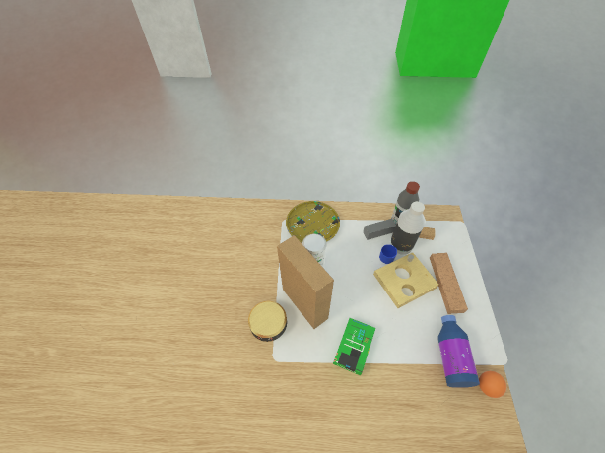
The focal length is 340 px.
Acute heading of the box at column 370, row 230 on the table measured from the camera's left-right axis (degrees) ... 18
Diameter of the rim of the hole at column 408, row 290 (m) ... 0.03
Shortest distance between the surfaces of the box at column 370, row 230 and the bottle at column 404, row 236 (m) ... 0.01
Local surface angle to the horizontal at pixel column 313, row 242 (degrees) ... 0
